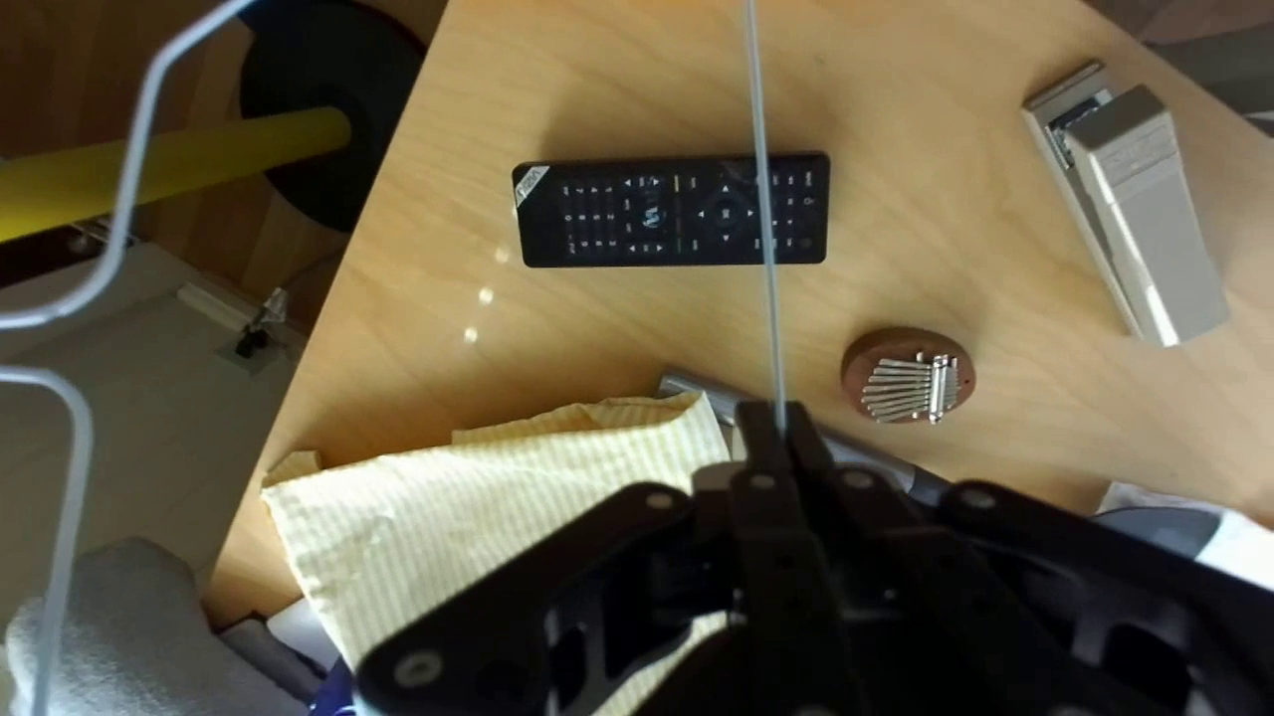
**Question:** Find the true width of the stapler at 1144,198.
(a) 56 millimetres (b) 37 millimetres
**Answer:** (a)

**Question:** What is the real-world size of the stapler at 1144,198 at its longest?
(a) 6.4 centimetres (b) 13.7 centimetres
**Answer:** (b)

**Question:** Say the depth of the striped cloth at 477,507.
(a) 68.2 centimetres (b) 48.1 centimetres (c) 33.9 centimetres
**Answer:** (b)

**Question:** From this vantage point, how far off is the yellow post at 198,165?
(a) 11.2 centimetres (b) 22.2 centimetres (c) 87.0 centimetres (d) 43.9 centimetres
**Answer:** (c)

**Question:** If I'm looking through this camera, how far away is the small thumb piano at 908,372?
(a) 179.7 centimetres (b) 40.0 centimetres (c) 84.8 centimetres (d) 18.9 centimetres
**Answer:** (b)

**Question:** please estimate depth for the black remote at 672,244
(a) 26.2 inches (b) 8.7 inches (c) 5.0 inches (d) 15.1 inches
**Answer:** (d)

